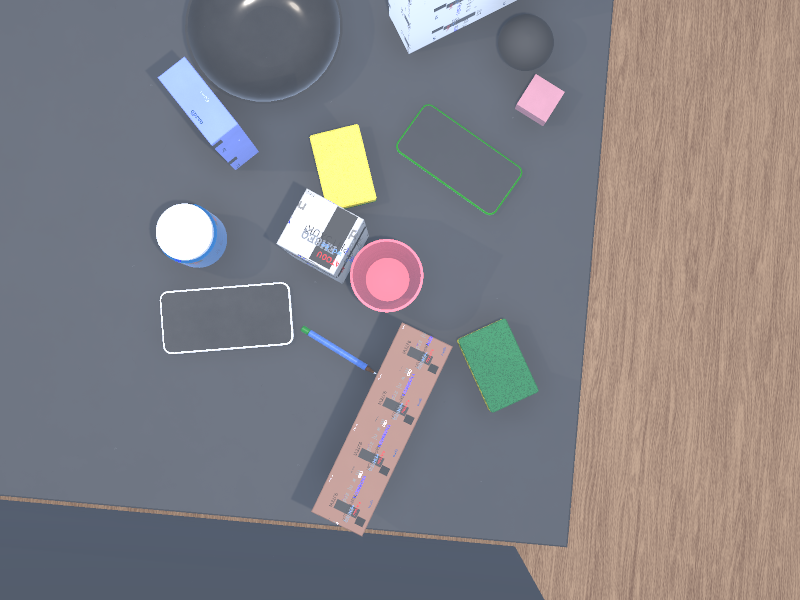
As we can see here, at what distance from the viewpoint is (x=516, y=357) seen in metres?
1.442

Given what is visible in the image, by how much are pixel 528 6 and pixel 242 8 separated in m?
0.349

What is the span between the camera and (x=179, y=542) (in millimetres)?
1900

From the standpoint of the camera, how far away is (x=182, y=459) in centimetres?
147.6

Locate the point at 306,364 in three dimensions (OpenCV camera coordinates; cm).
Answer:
(-11.3, 7.8, 148.0)

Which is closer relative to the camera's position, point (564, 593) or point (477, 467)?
point (477, 467)

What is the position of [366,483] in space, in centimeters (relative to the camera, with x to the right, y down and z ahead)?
(-3.3, 18.0, 119.8)

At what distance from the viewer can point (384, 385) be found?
120.1cm

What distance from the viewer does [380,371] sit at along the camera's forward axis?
120.2 cm

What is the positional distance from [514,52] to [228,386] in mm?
524

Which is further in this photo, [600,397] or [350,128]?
[600,397]

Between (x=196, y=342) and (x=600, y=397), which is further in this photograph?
(x=600, y=397)

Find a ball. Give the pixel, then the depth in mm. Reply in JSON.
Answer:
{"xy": [525, 42], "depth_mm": 1427}

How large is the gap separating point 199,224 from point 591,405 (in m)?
1.009

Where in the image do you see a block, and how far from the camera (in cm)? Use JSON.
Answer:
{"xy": [539, 100], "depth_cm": 146.3}

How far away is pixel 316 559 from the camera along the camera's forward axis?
1860mm

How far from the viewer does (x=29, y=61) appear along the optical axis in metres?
1.494

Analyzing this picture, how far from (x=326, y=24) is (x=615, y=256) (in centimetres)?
88.7

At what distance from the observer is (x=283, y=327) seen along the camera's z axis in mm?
1473
